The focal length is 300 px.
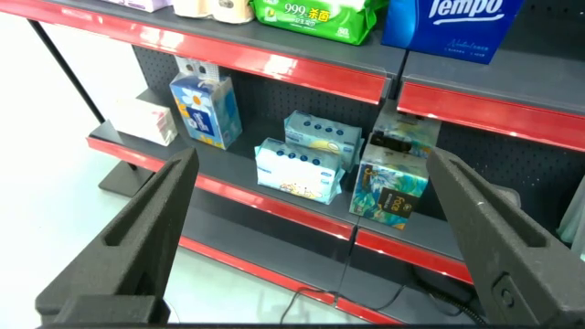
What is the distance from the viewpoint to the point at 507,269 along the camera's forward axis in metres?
0.08

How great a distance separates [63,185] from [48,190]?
0.205 ft

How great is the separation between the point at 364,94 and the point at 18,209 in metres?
1.64

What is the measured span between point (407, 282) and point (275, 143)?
2.120ft

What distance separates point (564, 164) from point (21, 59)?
8.556 ft

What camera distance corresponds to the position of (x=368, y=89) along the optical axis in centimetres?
42.1

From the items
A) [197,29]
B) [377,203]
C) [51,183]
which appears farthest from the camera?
[51,183]

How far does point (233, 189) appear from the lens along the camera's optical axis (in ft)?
2.52

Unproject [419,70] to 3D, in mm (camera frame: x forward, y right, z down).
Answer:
(415, 174, -135)

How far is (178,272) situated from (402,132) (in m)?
0.93

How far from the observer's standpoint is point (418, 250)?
0.66 metres

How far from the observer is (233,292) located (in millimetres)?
1061

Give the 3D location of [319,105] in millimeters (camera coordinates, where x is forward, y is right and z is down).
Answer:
(833, 72, -174)

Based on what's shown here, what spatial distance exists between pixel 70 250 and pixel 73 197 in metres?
0.29

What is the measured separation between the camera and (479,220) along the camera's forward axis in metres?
0.10

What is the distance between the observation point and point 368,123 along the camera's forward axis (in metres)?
0.81

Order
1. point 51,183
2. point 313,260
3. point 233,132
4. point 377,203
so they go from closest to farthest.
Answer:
1. point 377,203
2. point 233,132
3. point 313,260
4. point 51,183

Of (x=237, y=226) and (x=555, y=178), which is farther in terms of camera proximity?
(x=237, y=226)

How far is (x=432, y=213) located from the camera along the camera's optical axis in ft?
2.38

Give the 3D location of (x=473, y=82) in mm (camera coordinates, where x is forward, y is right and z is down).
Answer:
(392, 237, -112)

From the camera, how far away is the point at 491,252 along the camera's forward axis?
0.09m

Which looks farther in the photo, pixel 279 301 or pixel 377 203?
pixel 279 301
